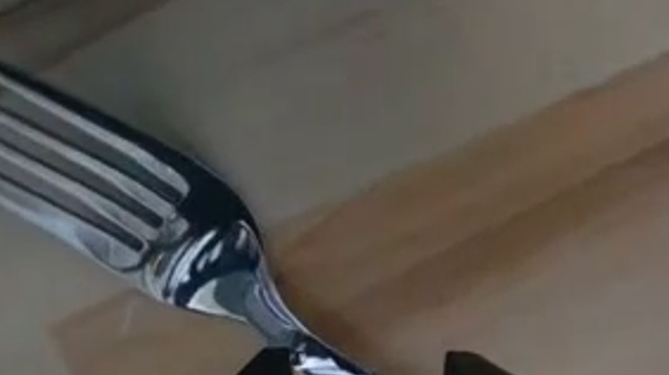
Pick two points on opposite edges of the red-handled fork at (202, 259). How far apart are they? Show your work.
True size ≈ 2.3 cm
Edge pixels: (172, 305), (241, 203)
Apparent size = sqrt((241 - 172)^2 + (305 - 203)^2) = 123 px
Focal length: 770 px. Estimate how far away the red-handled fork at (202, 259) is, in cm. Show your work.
Depth = focal length * true size / apparent size = 770 * 2.3 / 123 = 14.4 cm
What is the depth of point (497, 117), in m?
0.14
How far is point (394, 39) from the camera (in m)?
0.13
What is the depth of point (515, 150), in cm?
13.7
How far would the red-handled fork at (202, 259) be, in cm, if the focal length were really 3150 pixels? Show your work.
Depth = focal length * true size / apparent size = 3150 * 2.3 / 123 = 58.9 cm
